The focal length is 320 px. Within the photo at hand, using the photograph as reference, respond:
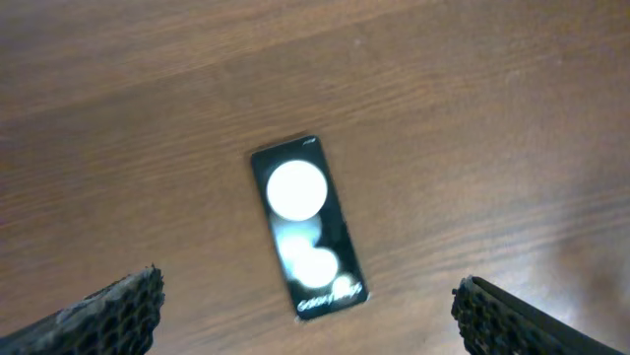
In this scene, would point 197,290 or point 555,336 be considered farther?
point 197,290

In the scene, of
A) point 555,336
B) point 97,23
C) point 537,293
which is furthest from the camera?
point 97,23

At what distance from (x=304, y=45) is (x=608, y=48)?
313 mm

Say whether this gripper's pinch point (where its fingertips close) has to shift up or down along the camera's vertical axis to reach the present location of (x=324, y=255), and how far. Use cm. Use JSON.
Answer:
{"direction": "down", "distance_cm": 3.9}

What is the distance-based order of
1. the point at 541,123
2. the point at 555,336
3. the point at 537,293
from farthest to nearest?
1. the point at 541,123
2. the point at 537,293
3. the point at 555,336

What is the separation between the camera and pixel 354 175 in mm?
313

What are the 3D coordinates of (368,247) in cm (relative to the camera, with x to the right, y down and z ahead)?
(5.0, 6.5, 30.3)

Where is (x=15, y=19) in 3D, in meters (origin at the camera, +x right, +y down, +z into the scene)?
(-0.323, -0.170, 0.341)

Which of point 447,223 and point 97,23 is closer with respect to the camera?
point 447,223

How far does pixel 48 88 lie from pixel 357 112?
32.3 cm

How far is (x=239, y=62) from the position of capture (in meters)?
0.331

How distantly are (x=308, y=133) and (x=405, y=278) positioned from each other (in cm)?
16.6

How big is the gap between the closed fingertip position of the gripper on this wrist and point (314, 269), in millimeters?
207

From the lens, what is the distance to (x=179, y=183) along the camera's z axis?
0.315m

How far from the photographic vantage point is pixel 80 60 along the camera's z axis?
33.4 cm

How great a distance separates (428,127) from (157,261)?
29.5cm

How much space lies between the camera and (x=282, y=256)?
0.299 meters

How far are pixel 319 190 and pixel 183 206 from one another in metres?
0.134

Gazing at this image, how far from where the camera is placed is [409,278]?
29.9cm

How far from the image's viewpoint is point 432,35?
33.1cm

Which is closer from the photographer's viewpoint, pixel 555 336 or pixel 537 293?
pixel 555 336

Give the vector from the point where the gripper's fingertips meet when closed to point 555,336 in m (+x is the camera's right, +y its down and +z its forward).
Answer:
(0.048, -0.003, -0.033)

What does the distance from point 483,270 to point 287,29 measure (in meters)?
0.309

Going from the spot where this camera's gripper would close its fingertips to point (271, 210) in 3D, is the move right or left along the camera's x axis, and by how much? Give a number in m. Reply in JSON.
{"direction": "left", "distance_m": 0.041}

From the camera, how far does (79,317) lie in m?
0.065

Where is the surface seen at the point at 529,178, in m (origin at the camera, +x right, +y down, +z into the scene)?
(0.208, 0.001, 0.310)

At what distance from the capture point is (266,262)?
0.303m
